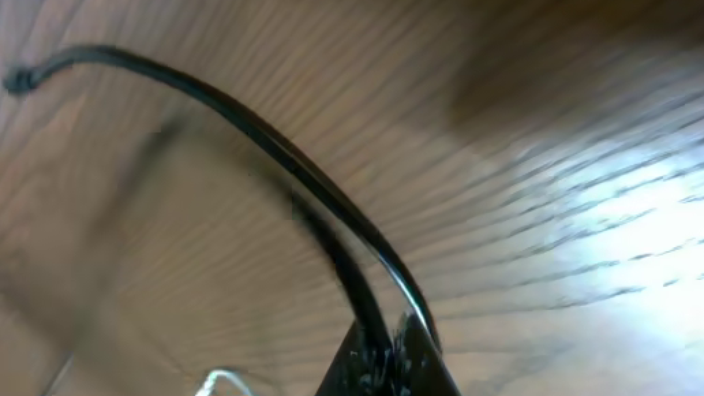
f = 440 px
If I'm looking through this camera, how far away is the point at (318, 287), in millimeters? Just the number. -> 186
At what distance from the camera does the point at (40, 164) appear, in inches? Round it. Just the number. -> 11
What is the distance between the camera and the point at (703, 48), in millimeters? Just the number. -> 83
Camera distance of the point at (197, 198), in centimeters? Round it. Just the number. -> 20
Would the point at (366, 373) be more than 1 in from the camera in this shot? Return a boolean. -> True
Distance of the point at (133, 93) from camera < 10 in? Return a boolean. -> True
